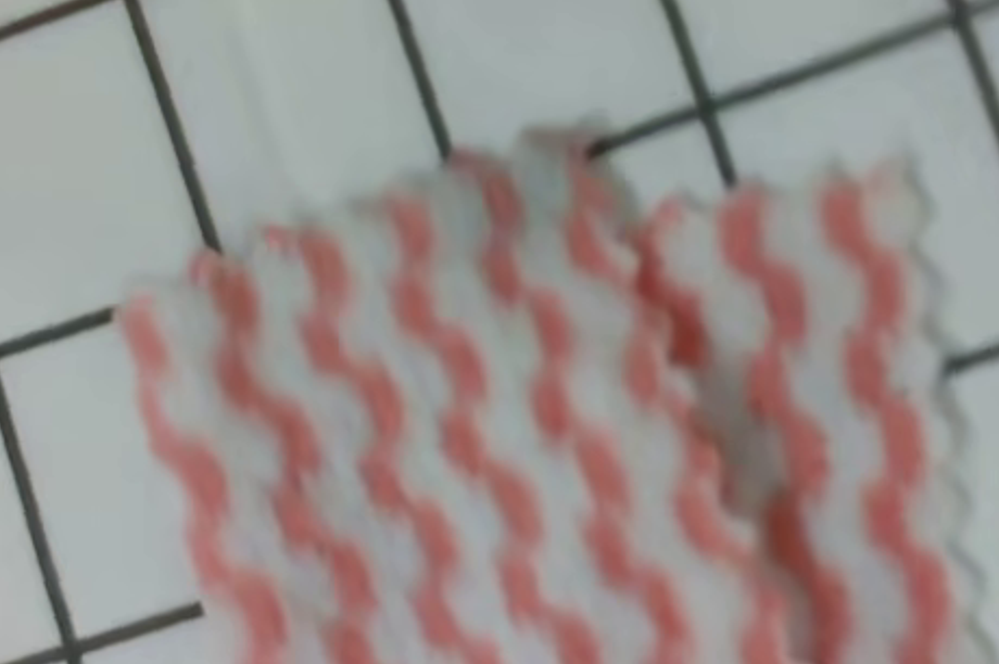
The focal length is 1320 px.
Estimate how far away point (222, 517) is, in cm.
23.1
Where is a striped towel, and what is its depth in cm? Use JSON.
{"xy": [548, 471], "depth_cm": 22.9}
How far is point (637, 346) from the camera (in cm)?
22.7
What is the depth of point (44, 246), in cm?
22.8
